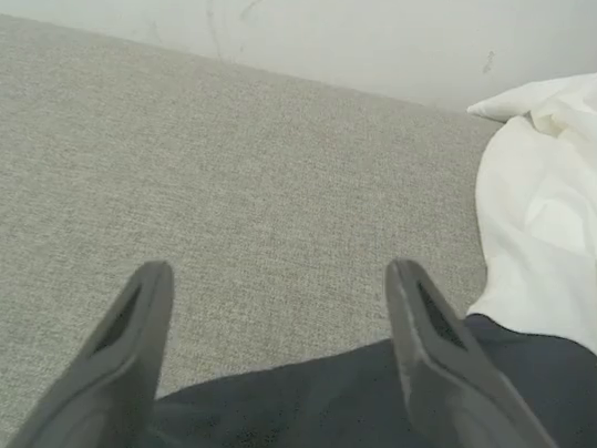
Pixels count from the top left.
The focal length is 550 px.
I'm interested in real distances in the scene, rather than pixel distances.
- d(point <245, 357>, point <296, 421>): 3.0 cm
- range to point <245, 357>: 18.2 cm
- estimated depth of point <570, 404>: 16.1 cm
